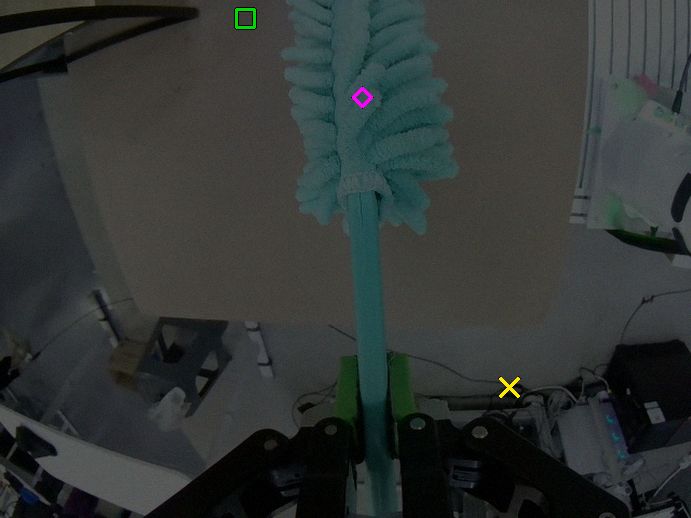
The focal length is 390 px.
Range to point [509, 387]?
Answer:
1.743 metres.
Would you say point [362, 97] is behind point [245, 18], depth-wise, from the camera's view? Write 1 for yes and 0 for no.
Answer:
0
